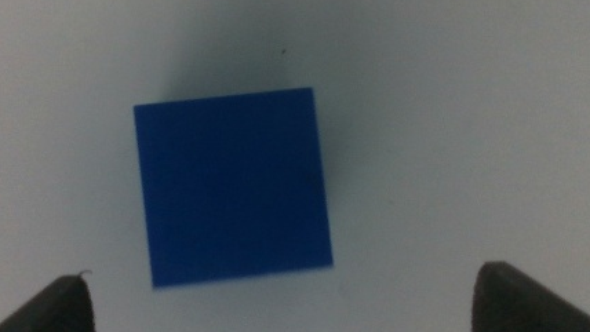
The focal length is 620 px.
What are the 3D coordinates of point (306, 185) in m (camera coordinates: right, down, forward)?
(0.003, 0.005, 0.176)

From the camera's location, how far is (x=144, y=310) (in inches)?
8.62

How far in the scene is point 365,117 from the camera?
0.23 meters

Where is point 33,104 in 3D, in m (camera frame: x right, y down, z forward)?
(-0.091, -0.022, 0.213)

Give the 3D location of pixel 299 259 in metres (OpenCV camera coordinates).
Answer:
(0.001, 0.026, 0.176)

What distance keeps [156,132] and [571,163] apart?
0.505 ft

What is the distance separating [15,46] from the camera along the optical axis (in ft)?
0.69

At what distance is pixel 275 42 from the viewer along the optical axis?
0.22 metres

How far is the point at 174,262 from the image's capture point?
0.17 meters

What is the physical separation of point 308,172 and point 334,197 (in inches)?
2.03

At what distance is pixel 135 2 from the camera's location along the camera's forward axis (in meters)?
0.22

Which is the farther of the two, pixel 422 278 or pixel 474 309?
pixel 422 278

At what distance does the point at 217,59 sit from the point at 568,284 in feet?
0.50

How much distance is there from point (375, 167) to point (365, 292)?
0.149 feet

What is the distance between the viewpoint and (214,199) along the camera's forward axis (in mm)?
172

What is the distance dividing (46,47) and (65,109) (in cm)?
2.3

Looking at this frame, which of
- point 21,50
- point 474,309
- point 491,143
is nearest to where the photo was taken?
point 474,309

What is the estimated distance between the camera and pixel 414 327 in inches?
9.08

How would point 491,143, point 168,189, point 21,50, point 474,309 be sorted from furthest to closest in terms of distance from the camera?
point 491,143 > point 21,50 > point 168,189 > point 474,309

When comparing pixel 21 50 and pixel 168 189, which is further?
pixel 21 50

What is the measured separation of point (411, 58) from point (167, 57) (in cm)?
8.8

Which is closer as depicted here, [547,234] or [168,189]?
[168,189]

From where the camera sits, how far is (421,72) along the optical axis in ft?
0.76
